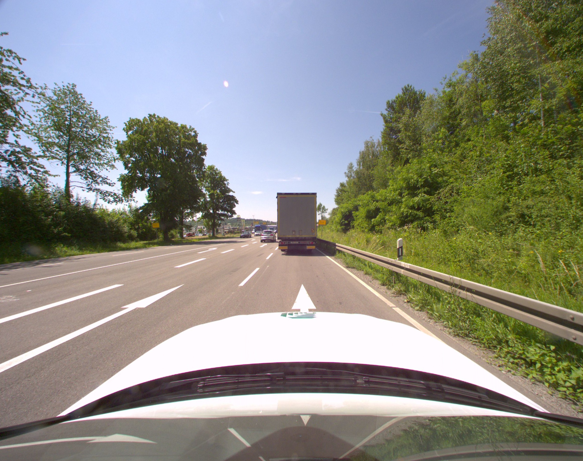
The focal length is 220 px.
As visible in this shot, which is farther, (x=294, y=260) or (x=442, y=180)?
(x=442, y=180)

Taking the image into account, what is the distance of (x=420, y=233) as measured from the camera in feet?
34.8

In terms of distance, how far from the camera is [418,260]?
27.1ft

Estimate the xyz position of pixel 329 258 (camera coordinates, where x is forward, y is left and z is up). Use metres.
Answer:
(11.85, -1.84, -1.58)

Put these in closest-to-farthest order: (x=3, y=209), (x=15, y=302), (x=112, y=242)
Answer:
1. (x=15, y=302)
2. (x=3, y=209)
3. (x=112, y=242)

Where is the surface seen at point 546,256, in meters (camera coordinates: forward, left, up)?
(5.38, -6.19, -0.65)

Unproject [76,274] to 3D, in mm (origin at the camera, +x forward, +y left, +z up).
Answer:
(7911, 7934, -1626)

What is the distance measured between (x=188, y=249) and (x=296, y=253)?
32.3 ft

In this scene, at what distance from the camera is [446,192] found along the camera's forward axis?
12491 millimetres

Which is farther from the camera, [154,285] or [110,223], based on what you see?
[110,223]

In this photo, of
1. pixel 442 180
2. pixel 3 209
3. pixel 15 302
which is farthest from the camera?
pixel 3 209

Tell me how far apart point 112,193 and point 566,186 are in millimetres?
34576

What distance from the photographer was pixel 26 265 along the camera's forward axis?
11.0m

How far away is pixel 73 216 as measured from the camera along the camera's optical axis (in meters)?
21.3

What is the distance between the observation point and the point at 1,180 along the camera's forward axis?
1635 centimetres

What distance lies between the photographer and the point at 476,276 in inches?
218

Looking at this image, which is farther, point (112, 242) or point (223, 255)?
point (112, 242)

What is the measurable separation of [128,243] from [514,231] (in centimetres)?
3364

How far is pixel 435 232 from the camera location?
8.78 metres

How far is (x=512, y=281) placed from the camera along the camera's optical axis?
5.37 m

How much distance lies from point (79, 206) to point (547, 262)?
33.2 metres

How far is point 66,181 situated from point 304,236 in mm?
26659

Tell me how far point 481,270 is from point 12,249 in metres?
26.4
